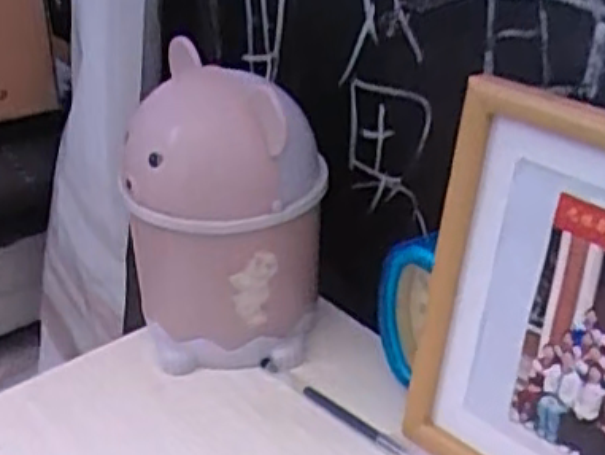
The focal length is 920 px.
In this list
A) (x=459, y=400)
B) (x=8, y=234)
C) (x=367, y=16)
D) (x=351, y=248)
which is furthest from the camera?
(x=8, y=234)

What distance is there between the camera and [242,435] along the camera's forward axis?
22.31 inches

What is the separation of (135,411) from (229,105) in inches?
8.22

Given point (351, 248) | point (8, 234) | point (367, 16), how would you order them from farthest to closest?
point (8, 234) > point (351, 248) > point (367, 16)

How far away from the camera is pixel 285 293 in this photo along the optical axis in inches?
24.03

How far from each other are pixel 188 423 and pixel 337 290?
194 millimetres

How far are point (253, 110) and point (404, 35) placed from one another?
107 mm

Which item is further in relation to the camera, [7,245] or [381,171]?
[7,245]

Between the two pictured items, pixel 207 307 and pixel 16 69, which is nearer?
pixel 207 307

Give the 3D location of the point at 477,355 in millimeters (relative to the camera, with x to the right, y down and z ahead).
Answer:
(102, 74, 534)

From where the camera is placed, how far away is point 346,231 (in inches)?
26.99

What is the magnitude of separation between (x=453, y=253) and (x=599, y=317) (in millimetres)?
93

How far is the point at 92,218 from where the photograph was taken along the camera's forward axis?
2.315ft

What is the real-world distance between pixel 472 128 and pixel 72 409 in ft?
1.050

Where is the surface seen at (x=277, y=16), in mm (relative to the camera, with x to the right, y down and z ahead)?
(-19, -159, 690)

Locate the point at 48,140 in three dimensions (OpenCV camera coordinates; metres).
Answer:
(-0.215, -0.073, 0.773)

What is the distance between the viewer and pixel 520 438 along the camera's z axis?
522 mm

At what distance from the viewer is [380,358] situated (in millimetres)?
655

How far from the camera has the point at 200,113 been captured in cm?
60.5

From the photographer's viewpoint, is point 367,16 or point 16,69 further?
point 16,69

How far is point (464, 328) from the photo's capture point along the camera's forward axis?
1.762 feet

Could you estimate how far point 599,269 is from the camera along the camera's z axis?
1.522ft

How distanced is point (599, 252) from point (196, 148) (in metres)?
0.264
